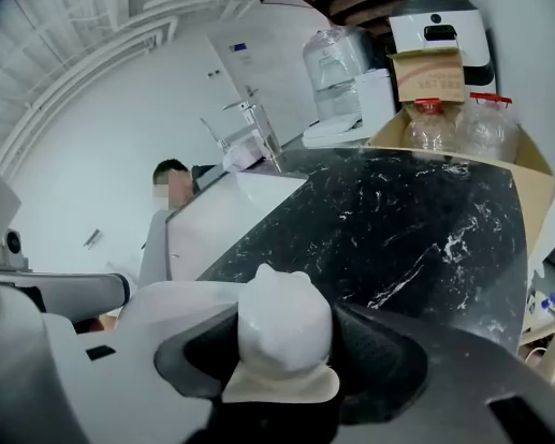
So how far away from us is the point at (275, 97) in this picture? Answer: 89.9 inches.
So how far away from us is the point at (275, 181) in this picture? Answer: 15.2 inches.
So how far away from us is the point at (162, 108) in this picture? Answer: 61.4 inches.
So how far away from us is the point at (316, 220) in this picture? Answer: 7.4 inches.
